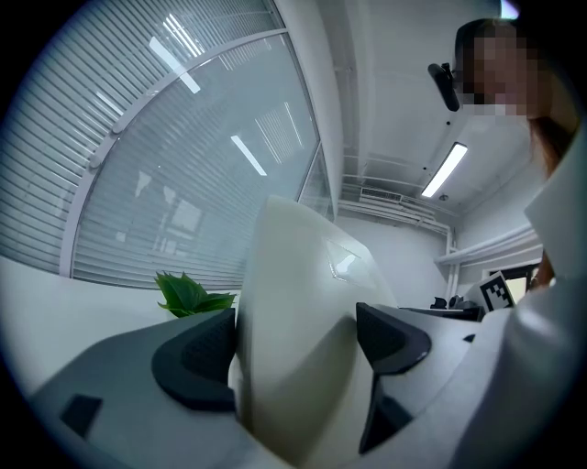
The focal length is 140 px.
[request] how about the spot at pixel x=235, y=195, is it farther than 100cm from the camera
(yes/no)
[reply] No
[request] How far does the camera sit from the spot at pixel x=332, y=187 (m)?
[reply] ~2.209m
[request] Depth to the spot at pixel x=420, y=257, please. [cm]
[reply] ~258.8cm
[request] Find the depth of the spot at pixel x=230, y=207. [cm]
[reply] ~58.8cm
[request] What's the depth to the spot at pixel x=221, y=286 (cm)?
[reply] ~62.7cm
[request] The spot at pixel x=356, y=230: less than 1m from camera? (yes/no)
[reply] No
